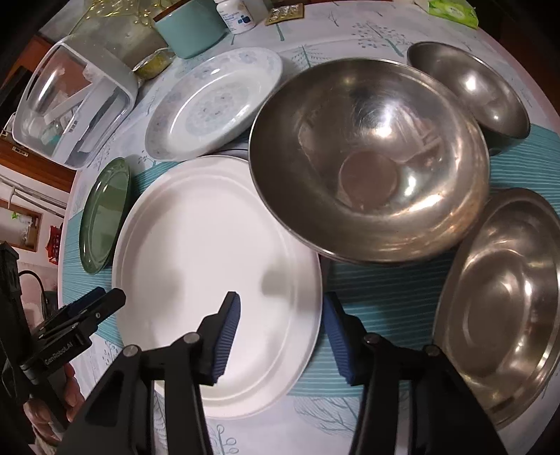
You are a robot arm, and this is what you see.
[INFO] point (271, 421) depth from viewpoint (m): 0.126
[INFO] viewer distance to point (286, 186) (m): 0.099
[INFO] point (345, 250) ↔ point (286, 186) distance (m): 0.042
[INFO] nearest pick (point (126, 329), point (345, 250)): point (345, 250)
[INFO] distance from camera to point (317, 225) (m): 0.090
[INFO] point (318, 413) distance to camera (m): 0.118
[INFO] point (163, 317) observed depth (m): 0.174
